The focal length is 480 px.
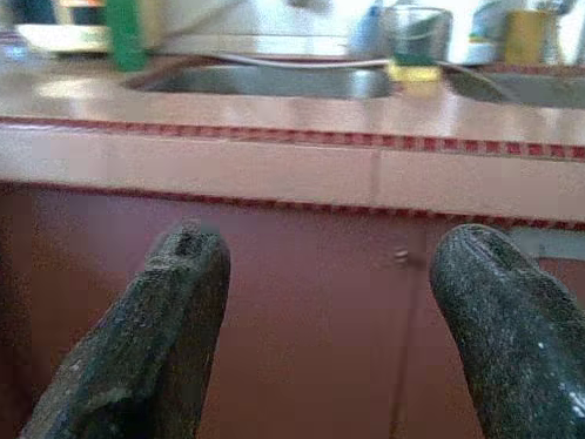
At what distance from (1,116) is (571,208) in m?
0.60

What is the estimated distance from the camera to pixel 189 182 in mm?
503

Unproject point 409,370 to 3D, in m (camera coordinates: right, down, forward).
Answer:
(0.161, 0.207, 0.652)

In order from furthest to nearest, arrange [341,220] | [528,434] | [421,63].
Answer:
[421,63] > [341,220] > [528,434]

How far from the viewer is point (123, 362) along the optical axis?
6.1 centimetres

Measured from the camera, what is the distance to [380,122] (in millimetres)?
502

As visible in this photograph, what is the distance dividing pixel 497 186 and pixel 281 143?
21.1 cm

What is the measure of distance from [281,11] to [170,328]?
38.34 inches

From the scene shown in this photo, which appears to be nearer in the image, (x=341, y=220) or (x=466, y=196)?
(x=466, y=196)

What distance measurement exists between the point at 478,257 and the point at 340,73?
84.8cm

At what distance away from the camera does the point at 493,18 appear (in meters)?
0.82

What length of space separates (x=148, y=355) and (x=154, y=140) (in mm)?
455

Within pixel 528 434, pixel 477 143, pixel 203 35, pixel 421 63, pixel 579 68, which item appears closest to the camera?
pixel 528 434

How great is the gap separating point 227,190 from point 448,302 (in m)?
0.42

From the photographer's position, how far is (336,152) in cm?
45.9

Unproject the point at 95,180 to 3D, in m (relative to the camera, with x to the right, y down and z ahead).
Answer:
(-0.216, -0.044, 0.523)

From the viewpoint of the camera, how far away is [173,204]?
583 millimetres

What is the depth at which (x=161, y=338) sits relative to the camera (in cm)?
6.4

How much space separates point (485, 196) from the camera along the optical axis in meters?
0.46

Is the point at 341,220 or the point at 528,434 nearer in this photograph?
the point at 528,434

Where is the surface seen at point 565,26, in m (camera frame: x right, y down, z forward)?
(0.483, -0.342, 0.821)

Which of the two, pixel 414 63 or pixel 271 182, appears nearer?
pixel 271 182

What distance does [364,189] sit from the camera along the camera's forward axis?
473mm
